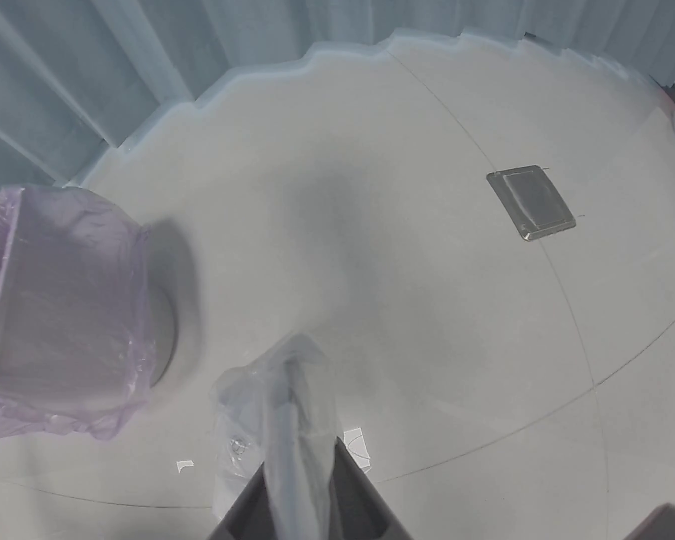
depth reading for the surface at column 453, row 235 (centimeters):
32.5
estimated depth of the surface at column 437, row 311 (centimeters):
29.1
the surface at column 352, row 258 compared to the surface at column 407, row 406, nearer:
surface at column 407, row 406
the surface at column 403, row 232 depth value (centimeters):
33.2
